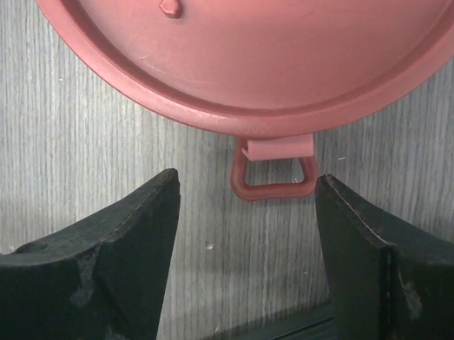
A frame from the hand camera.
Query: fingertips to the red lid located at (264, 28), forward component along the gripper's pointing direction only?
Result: 0.016 m
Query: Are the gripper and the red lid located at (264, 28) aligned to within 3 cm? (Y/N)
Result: N
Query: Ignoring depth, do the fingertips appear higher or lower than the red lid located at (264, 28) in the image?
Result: lower
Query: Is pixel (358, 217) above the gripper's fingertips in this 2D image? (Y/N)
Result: N
